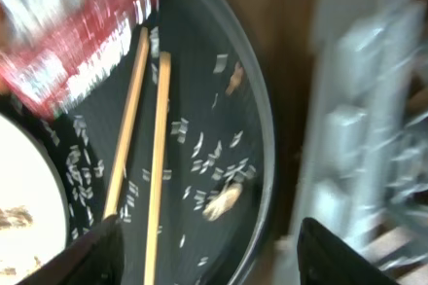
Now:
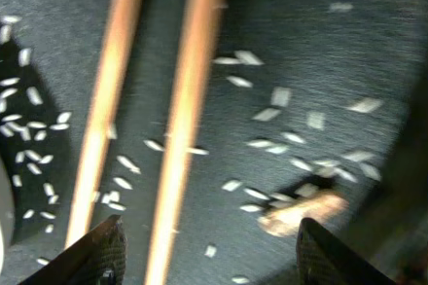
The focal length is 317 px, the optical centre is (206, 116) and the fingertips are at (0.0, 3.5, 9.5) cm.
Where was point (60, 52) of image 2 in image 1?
[102, 137]
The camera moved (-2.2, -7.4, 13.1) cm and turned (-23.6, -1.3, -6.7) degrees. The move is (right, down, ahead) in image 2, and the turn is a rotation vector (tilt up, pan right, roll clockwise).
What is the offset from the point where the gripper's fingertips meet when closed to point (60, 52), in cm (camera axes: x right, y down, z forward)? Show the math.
Same point in image 1: (102, 137)
Lens distortion: small
Corrected for the turn = (102, 137) rotated by (23.6, 1.3, 6.7) degrees = (109, -11)
Parallax in y = -11 - 52 = -63 px
Pixels from centre = -11 - 116 = -127 px
Depth = (focal length · move down - pixels from centre · move ahead) / parallax = (317 · (-7.4) - (-127) · 13.1) / (-63) = (-2345.8 - (-1663.7)) / (-63) = -682.1 / (-63) = 10.8 cm
Right of the camera = (x - centre x) · depth / focal length = (60 - 206) · 10.8 / 317 = -5.0 cm
Down from the camera = (y - centre y) · depth / focal length = (52 - 116) · 10.8 / 317 = -2.2 cm
From the fingertips = (right, down, depth) - fingertips = (-5.0, -2.2, 10.8) - (0.0, 3.5, 9.5) = (-5.0, -5.7, 1.3) cm
Would the fingertips close on that exact spot? no
